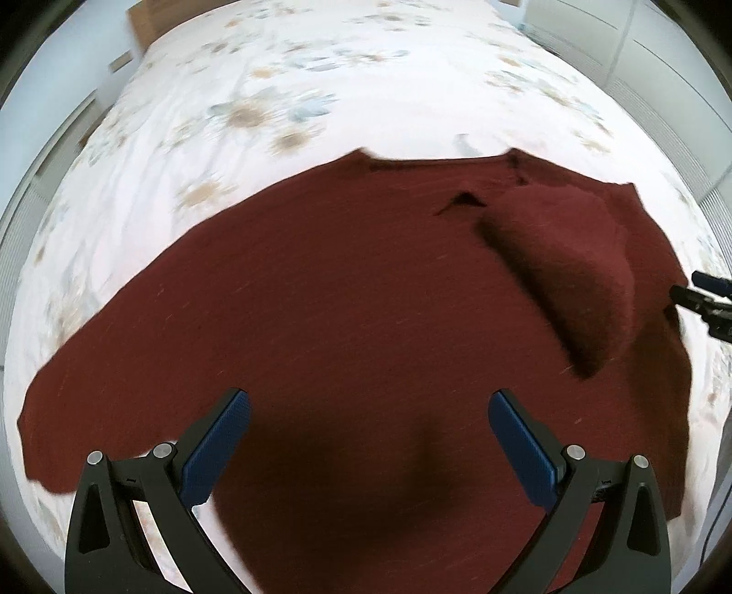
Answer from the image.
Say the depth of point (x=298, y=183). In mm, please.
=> Roughly 216 mm
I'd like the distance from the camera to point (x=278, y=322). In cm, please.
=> Roughly 18.0 cm
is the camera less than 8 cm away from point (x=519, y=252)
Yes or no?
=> No
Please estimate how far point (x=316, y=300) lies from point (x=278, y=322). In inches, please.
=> Roughly 1.2 in
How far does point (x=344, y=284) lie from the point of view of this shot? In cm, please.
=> Roughly 18.9 cm
